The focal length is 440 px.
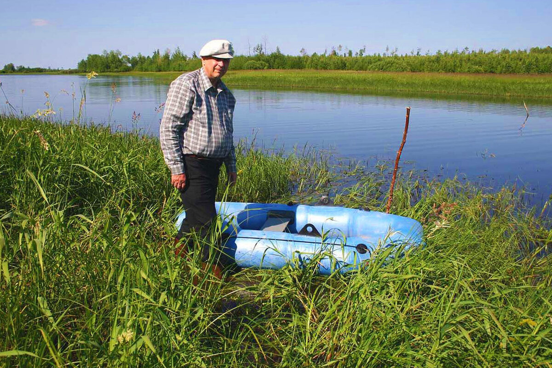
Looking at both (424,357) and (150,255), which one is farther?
(150,255)

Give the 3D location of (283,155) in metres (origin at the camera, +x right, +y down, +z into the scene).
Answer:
(0.14, -0.54, 8.30)

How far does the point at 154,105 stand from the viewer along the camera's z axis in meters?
16.7

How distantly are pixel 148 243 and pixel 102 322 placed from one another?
83cm

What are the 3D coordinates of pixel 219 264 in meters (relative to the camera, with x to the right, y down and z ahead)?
(-0.39, 0.56, 3.07)

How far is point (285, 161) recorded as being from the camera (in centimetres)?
666

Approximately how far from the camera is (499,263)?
345cm

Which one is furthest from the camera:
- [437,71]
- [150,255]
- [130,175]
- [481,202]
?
[437,71]

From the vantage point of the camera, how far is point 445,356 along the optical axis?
6.46 ft

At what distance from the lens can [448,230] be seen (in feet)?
12.0

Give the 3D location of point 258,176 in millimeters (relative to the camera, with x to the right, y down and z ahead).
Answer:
(-226, -91, 5594)

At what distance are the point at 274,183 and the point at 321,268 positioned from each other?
2.85 meters

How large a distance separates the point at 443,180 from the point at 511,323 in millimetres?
4987

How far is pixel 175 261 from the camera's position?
2.44 m

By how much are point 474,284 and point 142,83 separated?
33.8m

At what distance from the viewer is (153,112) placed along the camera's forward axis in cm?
1423

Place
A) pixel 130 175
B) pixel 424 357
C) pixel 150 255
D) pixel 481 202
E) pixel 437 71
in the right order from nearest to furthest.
pixel 424 357, pixel 150 255, pixel 130 175, pixel 481 202, pixel 437 71

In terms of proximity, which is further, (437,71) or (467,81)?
(437,71)

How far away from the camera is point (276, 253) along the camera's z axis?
10.7 ft

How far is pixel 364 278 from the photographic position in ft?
8.21

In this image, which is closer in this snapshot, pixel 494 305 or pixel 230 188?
pixel 494 305

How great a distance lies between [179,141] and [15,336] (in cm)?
151

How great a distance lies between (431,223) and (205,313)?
2.36m
